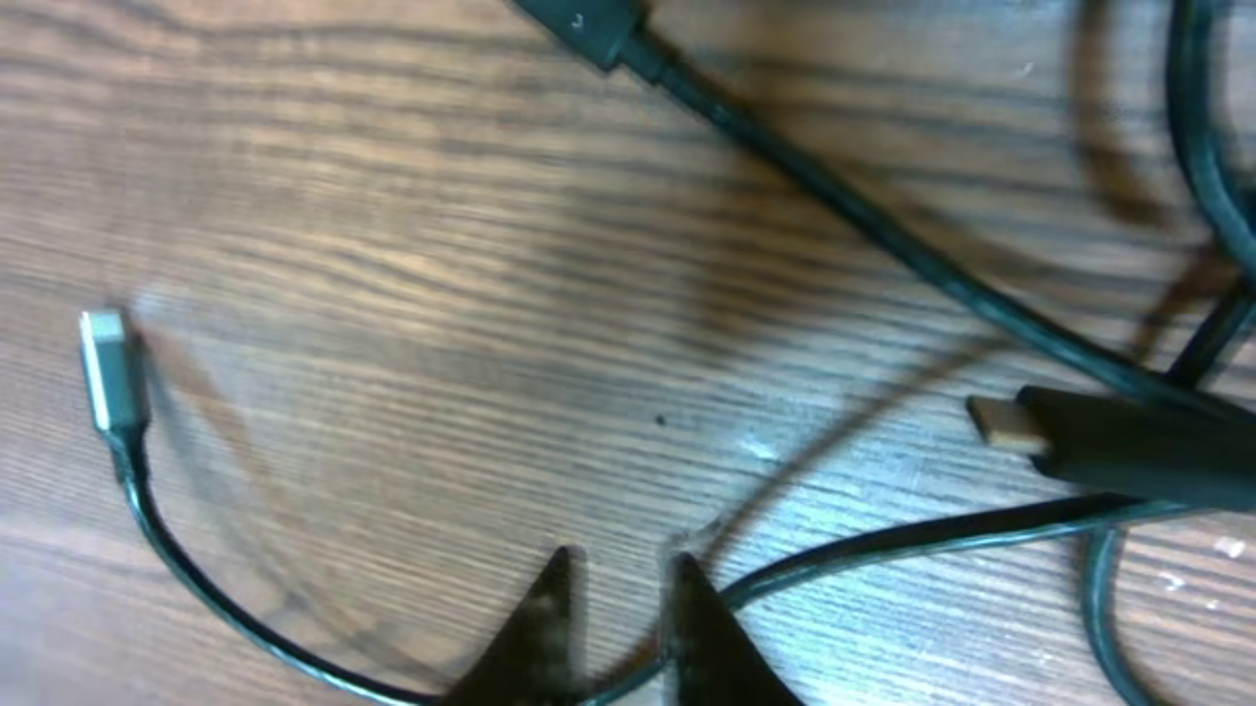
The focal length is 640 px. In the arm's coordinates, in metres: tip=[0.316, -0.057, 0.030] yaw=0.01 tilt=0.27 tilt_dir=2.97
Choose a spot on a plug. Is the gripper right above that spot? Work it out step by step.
Plug: pixel (1123, 448)
Spot straight below the gripper: (675, 449)
Error right in the image ~ 0.062 m
Error up in the image ~ 0.026 m
Image right, in the arm's axes = (cos(yaw), sin(yaw)) = (cos(0.01), sin(0.01)) = (1.000, 0.010)
Image up, in the arm's axes = (-sin(yaw), cos(yaw)) = (-0.010, 1.000)
Move = error right * image right + error up * image up = 0.062 * (1.000, 0.010) + 0.026 * (-0.010, 1.000) = (0.062, 0.027) m
Target = tip + move = (0.316, -0.057) + (0.062, 0.027) = (0.378, -0.030) m
Distance to move = sqrt(0.062**2 + 0.027**2) = 0.068 m
Lined up (within 0.02 m)? 0.068 >= 0.02, so no
